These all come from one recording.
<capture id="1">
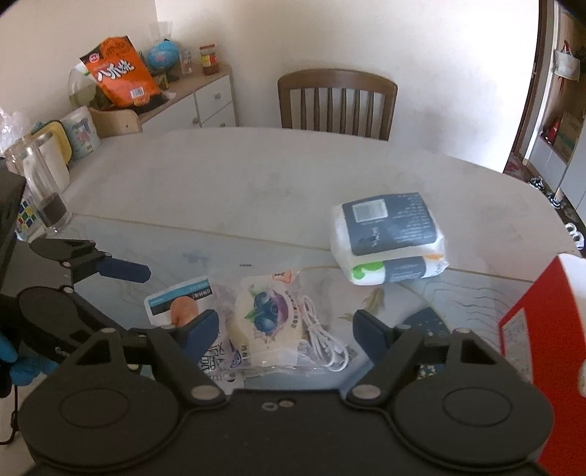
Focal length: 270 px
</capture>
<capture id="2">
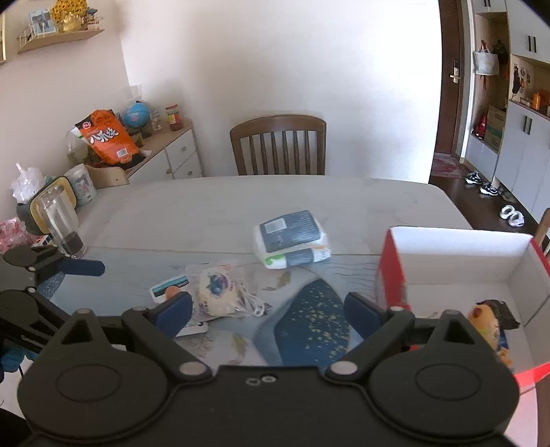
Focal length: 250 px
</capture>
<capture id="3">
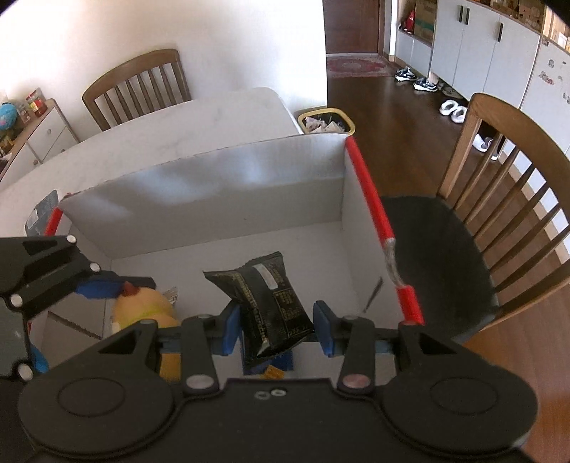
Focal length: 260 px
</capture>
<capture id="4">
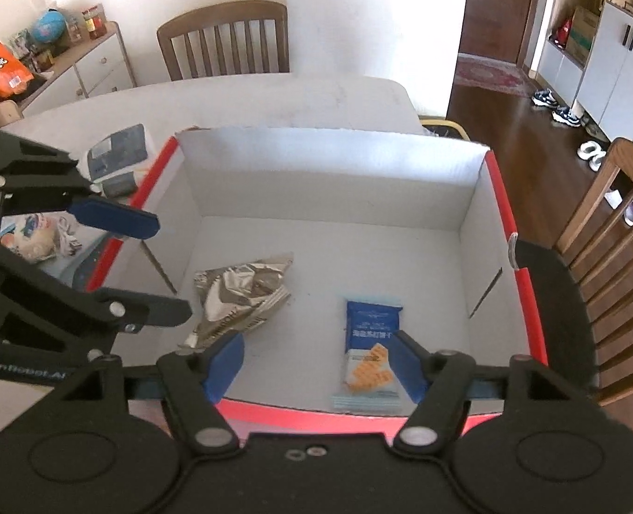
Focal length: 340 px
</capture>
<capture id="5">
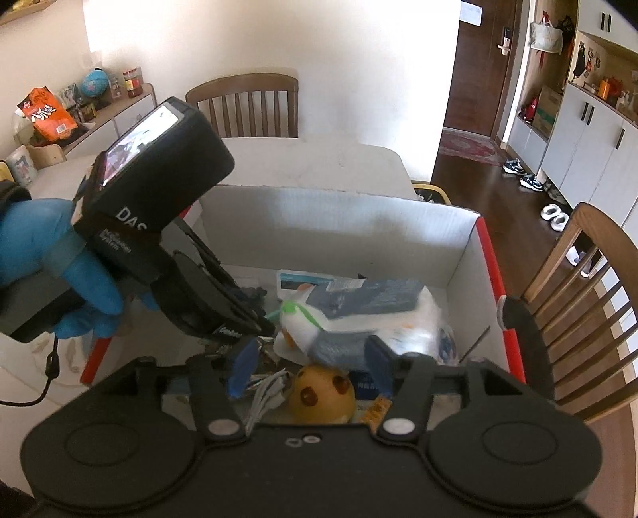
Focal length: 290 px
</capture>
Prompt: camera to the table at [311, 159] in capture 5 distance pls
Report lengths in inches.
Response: Its depth is about 20.3 inches.

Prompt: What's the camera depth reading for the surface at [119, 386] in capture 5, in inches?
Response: Roughly 2.7 inches from the viewpoint.

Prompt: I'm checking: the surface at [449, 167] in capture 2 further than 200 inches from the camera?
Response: No.

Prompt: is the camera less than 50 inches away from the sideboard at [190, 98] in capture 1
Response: Yes.

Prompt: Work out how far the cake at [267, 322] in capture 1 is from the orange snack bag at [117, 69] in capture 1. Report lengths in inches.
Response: roughly 29.4 inches

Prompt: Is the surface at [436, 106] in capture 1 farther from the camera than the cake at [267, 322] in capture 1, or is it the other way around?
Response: The surface at [436, 106] in capture 1 is the more distant one.

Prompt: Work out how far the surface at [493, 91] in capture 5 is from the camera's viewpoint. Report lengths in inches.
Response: That's 81.6 inches.

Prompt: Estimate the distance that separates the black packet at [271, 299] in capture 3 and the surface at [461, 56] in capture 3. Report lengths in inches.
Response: Around 87.5 inches, point to point.

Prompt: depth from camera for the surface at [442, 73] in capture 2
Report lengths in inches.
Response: 75.6 inches or so.

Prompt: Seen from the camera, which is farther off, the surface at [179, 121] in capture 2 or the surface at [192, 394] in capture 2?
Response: the surface at [179, 121] in capture 2

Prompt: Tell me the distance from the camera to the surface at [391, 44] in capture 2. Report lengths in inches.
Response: 32.6 inches, roughly.

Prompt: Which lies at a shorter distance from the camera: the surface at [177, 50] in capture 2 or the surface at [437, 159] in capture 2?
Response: It's the surface at [177, 50] in capture 2.

